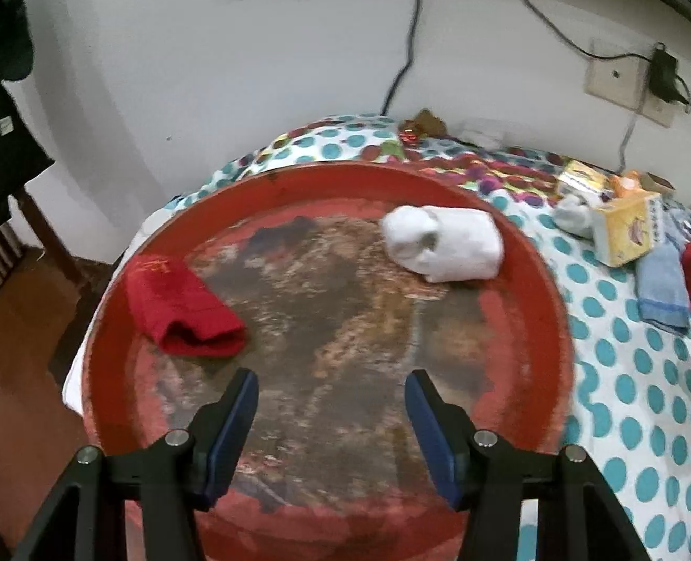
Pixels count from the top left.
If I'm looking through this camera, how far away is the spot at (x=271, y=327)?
Estimated at 226 millimeters.
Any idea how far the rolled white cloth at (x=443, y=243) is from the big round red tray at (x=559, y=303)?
Estimated: 89 millimeters.
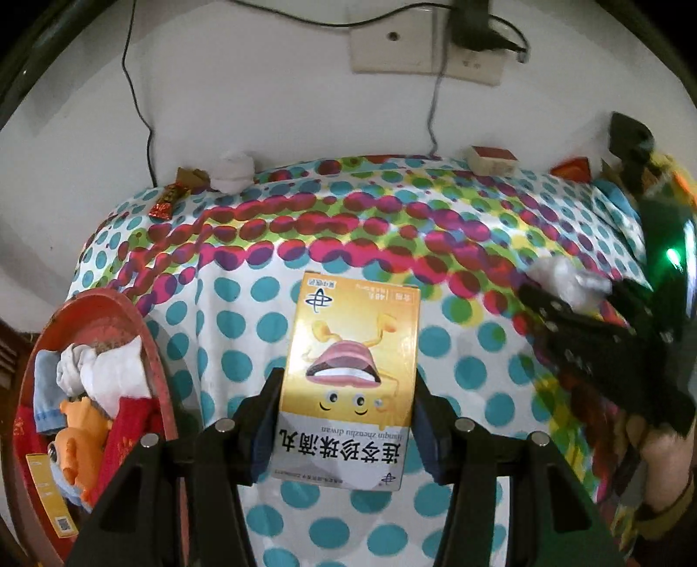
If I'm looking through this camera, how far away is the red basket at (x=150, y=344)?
Estimated at 152 millimeters.
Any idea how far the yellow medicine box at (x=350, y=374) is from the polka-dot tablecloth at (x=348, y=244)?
Estimated: 157 millimeters.
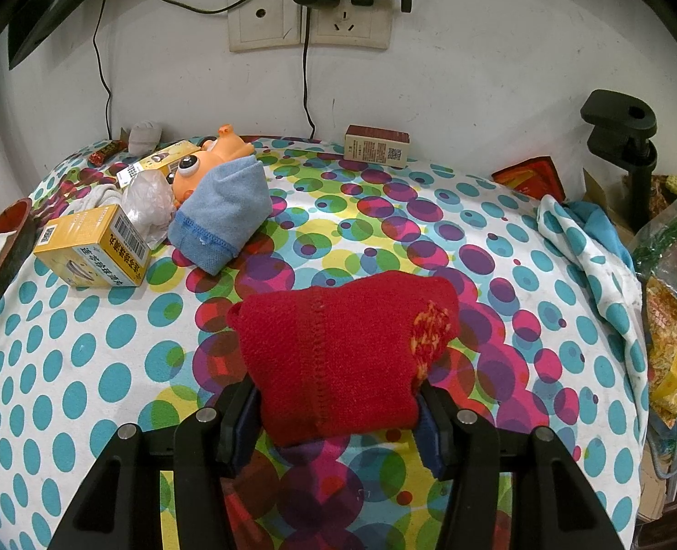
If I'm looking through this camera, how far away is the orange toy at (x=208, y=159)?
Estimated at 299 millimeters.
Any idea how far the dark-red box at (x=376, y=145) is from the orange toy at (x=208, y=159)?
Estimated: 241 millimeters.
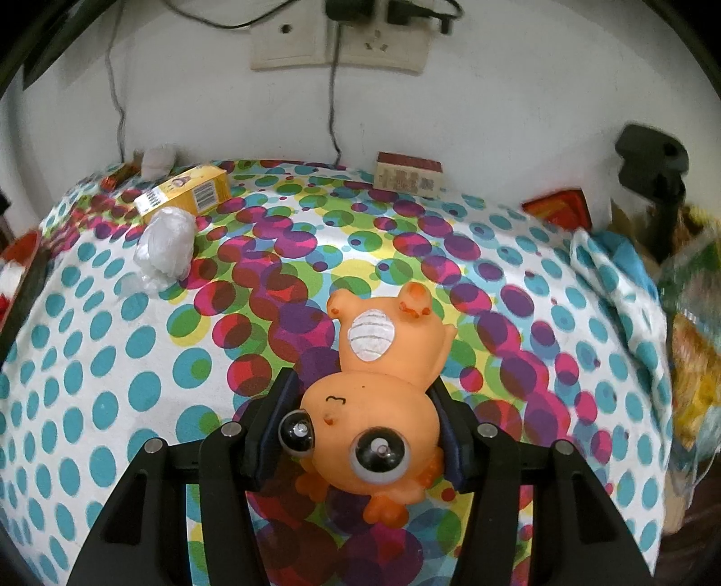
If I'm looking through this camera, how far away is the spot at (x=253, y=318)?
Estimated at 156 millimeters.
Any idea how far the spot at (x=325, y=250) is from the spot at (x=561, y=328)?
Estimated: 181 millimeters.
